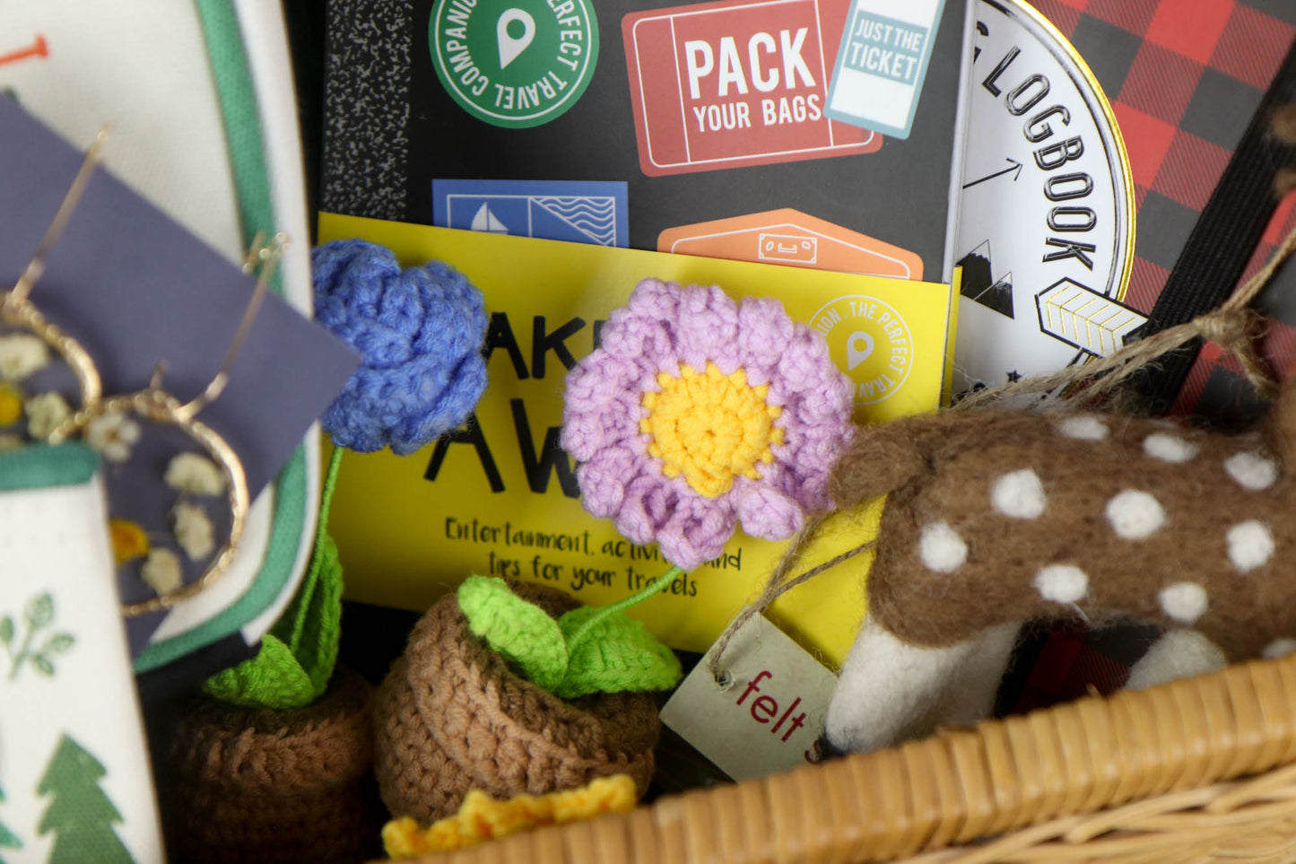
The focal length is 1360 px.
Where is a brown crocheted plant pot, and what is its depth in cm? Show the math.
Pixel: (495, 723)
Edges: (376, 712), (656, 736)
Apparent span = √((656 − 376)² + (736 − 712)²) = 281 px
Actual span ≈ 4.9 cm
Depth = focal length × actual span / apparent span = 1360 × 4.9 / 281 = 23.7 cm
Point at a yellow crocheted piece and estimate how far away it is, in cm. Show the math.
Pixel: (507, 816)
Edges: (382, 842), (634, 790)
Apparent span = √((634 − 382)² + (842 − 790)²) = 257 px
Actual span ≈ 3.9 cm
Depth = focal length × actual span / apparent span = 1360 × 3.9 / 257 = 20.6 cm
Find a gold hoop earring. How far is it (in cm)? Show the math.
Pixel: (195, 431)
Edges: (156, 610), (256, 236)
Apparent span = √((256 − 156)² + (610 − 236)²) = 387 px
Actual span ≈ 5.6 cm
Depth = focal length × actual span / apparent span = 1360 × 5.6 / 387 = 19.7 cm
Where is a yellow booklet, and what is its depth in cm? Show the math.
Pixel: (538, 484)
Edges: (341, 479), (948, 386)
Apparent span = √((948 − 341)² + (479 − 386)²) = 614 px
Actual span ≈ 12.8 cm
Depth = focal length × actual span / apparent span = 1360 × 12.8 / 614 = 28.4 cm
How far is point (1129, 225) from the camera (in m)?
0.266
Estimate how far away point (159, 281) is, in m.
0.197
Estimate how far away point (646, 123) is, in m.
0.269
